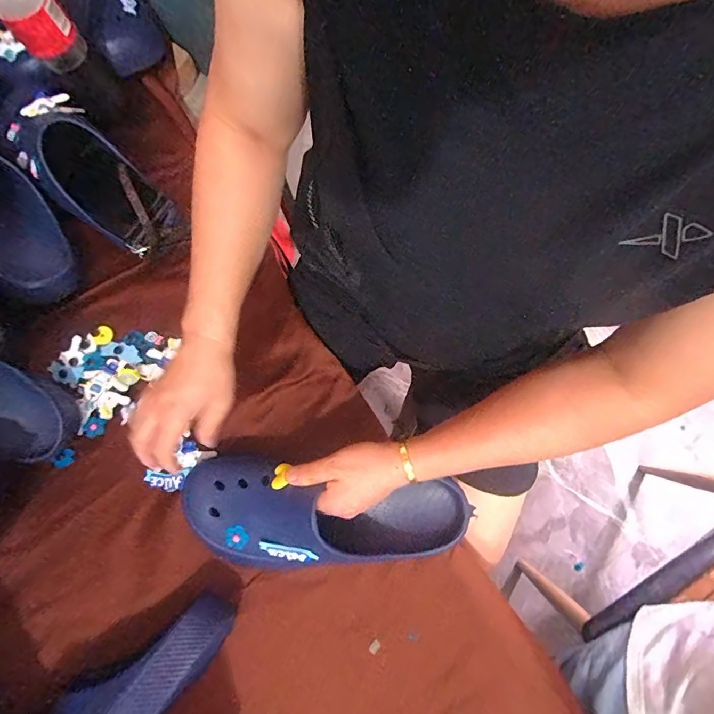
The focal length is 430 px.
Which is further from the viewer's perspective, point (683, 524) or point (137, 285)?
point (683, 524)

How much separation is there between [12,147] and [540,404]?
70.2cm

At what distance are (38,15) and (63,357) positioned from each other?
14.90 inches

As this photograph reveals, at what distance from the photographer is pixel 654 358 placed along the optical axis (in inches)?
11.89

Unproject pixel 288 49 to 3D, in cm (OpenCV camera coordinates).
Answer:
(-4.5, -20.5, 28.6)

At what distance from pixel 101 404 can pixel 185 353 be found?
193 mm

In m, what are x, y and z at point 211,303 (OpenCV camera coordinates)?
(-0.139, -0.051, 0.413)

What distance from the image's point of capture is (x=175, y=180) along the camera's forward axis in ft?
1.99

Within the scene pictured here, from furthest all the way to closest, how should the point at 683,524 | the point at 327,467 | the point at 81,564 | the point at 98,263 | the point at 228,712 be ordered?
the point at 683,524, the point at 98,263, the point at 81,564, the point at 228,712, the point at 327,467

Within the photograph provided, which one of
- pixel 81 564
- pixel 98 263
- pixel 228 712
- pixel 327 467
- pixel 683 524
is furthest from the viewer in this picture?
pixel 683 524

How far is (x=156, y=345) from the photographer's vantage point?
545 millimetres

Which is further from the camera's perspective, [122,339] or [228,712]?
[122,339]

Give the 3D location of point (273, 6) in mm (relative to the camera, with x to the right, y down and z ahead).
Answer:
(-50, -211, 259)

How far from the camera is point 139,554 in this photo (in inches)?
20.29

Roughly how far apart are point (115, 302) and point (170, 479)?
0.797ft

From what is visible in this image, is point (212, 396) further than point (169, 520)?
No

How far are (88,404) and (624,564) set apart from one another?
1.24 meters

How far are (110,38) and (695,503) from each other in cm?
153.8

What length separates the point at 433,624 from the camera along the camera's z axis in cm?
48.9

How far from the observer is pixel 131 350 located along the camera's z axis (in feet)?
1.78

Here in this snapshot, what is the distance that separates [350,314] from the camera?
53.9 cm

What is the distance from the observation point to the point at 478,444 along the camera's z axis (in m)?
0.38

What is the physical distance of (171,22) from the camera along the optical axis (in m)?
0.65
